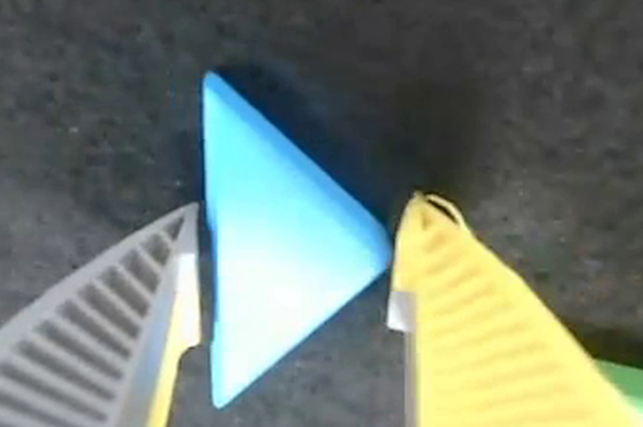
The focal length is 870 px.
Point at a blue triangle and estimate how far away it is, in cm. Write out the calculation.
Pixel: (298, 246)
Opposite edges: (212, 241), (388, 235)
Span in pixels = √((388 - 212)² + (241 - 235)²) = 176 px
Real span ≈ 2.1 cm
Depth = focal length · real span / span in pixels = 870 · 2.1 / 176 = 10.4 cm
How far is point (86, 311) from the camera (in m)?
0.100
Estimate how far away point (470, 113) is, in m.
0.104
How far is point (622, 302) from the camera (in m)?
0.115
